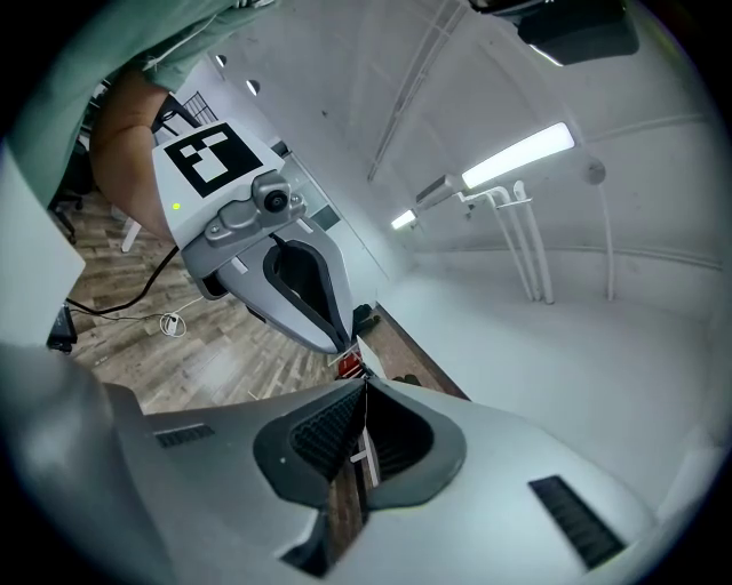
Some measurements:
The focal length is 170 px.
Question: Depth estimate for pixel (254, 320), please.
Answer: 5.8 feet

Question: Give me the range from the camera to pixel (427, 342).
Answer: 6.9 feet

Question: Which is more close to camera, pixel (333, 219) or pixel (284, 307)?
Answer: pixel (284, 307)

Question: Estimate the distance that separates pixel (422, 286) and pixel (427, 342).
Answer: 5.2 feet

